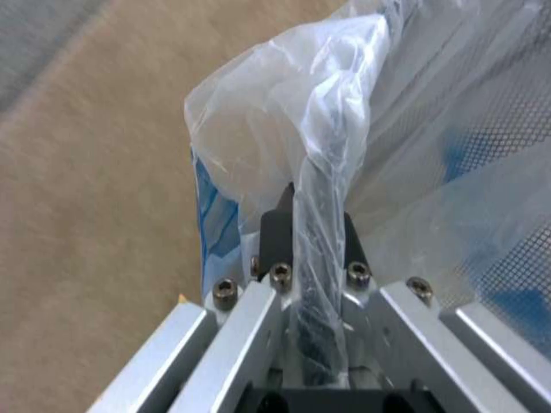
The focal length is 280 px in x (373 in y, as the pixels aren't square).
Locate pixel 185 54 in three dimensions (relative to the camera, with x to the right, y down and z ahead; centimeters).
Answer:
(-14.6, -18.6, 45.6)

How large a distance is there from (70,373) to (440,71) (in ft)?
1.357

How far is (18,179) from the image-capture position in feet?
1.118

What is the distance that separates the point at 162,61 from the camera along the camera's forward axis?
0.441m

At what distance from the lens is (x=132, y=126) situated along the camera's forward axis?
1.316 feet

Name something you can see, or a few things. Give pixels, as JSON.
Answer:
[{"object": "clear bag", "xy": [322, 114]}]

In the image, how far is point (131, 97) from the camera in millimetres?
411

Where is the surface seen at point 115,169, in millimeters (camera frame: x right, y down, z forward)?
(-217, -38, 379)

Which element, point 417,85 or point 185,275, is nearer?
point 417,85

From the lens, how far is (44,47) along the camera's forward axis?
0.393 m

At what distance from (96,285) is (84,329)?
1.52 inches

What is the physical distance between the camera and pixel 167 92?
430mm

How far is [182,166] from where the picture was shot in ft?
1.334

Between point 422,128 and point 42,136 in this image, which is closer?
point 422,128

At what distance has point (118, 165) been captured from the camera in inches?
15.03

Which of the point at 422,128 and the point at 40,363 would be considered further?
the point at 40,363

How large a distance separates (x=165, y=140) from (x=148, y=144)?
0.024 m

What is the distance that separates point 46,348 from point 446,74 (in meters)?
0.428
